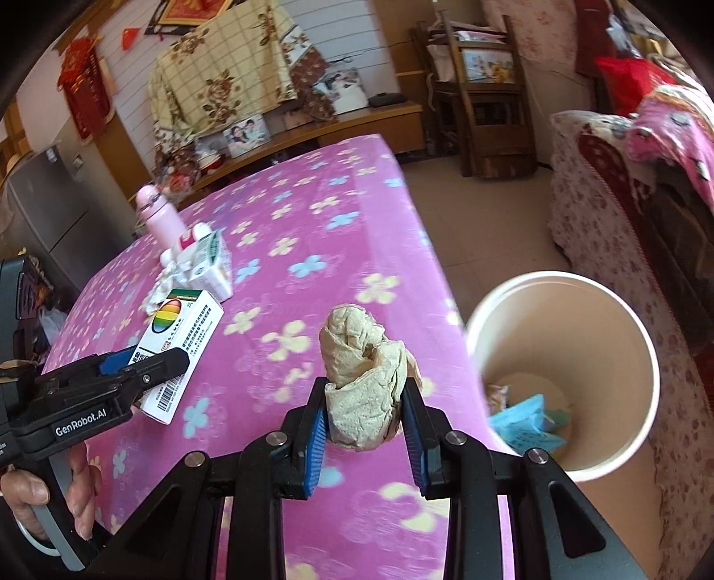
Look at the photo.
- camera range to the wooden chair at 487,103: 98 cm
- the white bin at 576,370 distance from viewpoint: 36 cm
- the white bin at 576,370 distance from the crumpled beige tissue at 364,379: 46 cm
- closest between the spot at pixel 495,171 and the spot at pixel 306,551: the spot at pixel 306,551
